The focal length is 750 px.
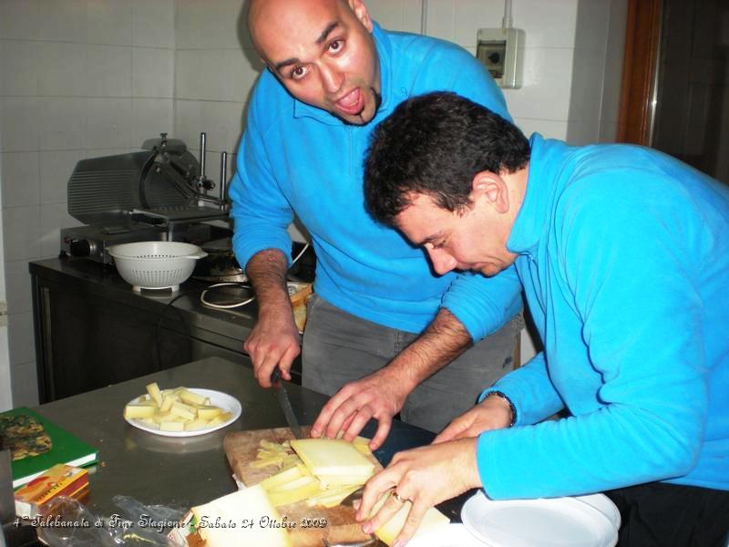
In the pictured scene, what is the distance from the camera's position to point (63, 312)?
297cm

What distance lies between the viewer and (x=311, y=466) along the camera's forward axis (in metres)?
1.17

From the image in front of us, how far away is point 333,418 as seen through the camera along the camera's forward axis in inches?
52.4

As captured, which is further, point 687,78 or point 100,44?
point 100,44

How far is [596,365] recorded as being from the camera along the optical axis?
0.96 metres

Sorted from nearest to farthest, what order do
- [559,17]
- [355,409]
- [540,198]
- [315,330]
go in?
1. [540,198]
2. [355,409]
3. [315,330]
4. [559,17]

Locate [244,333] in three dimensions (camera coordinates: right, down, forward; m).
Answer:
(-0.38, 0.19, 2.36)

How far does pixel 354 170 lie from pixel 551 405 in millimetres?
693

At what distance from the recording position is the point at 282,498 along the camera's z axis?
3.70ft

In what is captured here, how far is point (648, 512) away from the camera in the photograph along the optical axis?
3.72 ft

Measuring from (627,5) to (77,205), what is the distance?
2.31 meters

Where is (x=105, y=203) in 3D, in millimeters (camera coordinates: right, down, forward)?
(-1128, -303, 3268)

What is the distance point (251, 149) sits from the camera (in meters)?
1.96

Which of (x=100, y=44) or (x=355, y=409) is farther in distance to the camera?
(x=100, y=44)

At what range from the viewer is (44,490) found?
3.58 ft

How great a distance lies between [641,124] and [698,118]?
187 mm

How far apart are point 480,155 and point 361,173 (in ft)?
2.24

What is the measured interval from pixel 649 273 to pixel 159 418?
915 millimetres

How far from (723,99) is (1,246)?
2.72 m

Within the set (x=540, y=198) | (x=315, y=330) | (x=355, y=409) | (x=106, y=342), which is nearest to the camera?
(x=540, y=198)

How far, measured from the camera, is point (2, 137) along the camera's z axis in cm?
293

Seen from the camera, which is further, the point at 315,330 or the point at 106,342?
the point at 106,342

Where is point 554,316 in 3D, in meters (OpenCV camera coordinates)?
(0.28, 0.06, 1.10)
